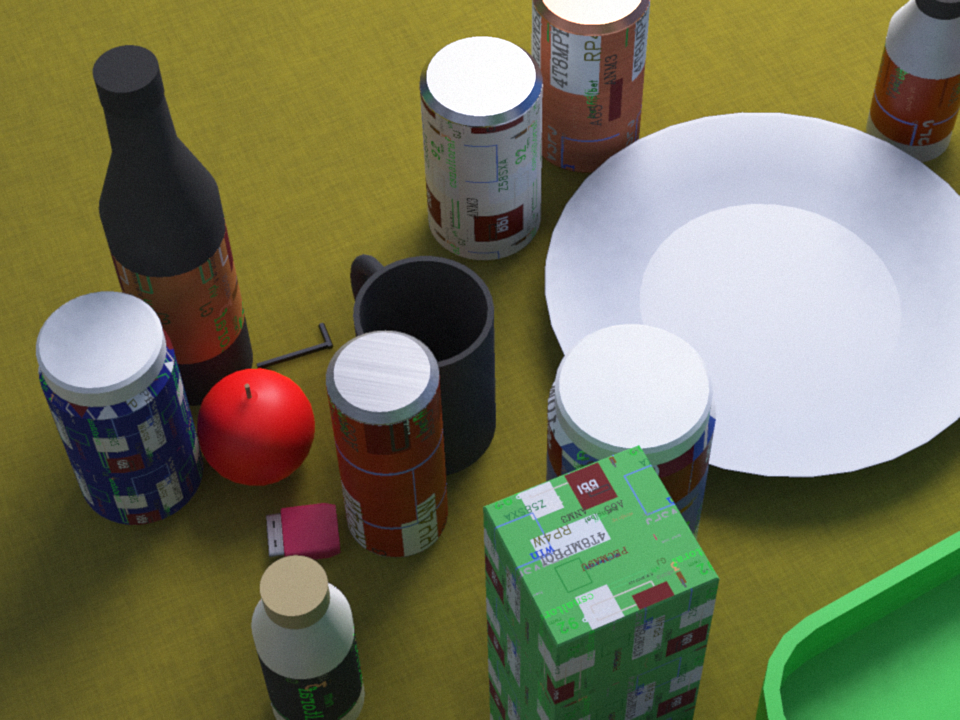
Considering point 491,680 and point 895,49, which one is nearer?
point 491,680

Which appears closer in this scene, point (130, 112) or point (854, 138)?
point (130, 112)

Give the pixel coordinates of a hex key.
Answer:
(301, 352)

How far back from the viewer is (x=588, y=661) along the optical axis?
27.11 inches

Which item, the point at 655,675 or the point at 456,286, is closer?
the point at 655,675

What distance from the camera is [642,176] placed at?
1055 mm

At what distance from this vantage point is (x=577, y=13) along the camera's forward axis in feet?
3.234

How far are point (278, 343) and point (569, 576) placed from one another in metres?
0.372

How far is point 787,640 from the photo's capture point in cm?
85.7

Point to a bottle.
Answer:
(307, 644)

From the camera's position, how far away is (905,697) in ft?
2.877

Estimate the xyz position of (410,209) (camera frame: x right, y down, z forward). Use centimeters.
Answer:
(-4.1, -8.9, 106.6)

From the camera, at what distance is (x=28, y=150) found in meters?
1.099

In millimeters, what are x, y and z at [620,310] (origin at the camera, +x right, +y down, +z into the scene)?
(79, -28, 1010)

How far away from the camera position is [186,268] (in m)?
0.893

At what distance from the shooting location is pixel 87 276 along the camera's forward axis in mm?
1041

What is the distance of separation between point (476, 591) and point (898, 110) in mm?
385

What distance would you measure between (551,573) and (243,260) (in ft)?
1.385

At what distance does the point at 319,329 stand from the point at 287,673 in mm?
256
